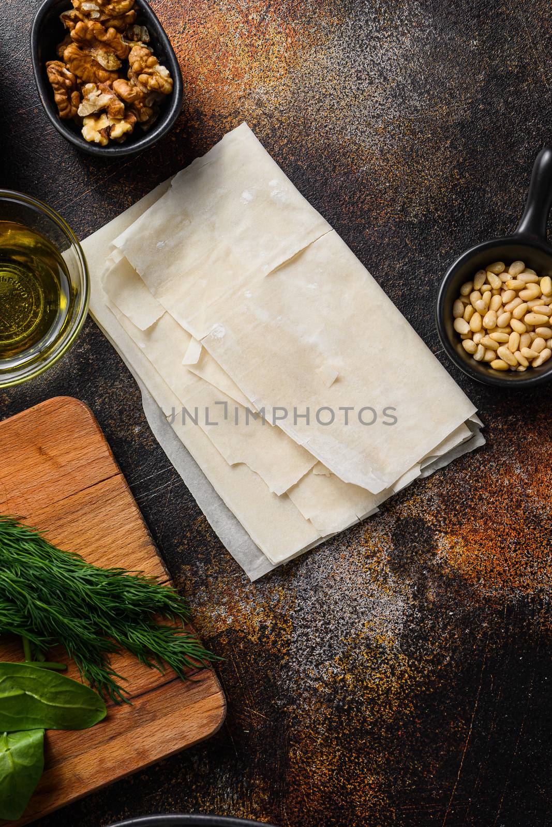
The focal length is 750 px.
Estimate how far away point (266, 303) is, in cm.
41.3
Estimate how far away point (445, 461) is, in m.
0.420
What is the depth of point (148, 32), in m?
0.396
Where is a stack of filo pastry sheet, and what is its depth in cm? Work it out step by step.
Location: (272, 349)
Opposite edges: (153, 194), (385, 498)
Size in the image = √((385 − 153)² + (498 − 194)²) = 382 px
Physical size ≈ 21.0 cm
Distance = focal length × physical size ÷ size in the image = 750 × 21.0 ÷ 382 = 41.2 cm
